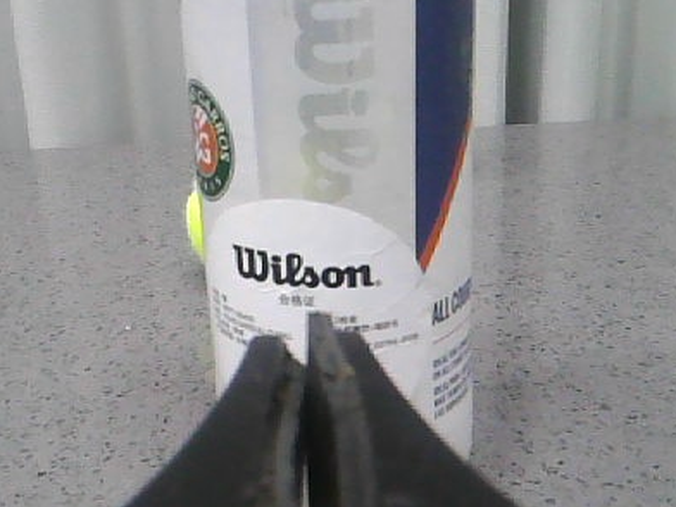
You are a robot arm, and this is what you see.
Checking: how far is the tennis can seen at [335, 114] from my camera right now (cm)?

18.8 centimetres

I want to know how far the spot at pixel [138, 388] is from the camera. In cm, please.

32.1 centimetres

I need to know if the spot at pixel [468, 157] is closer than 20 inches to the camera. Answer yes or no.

Yes

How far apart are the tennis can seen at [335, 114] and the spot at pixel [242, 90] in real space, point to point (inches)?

0.9 inches

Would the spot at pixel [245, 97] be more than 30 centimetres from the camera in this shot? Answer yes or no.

No

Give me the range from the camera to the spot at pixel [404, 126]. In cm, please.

19.3 centimetres

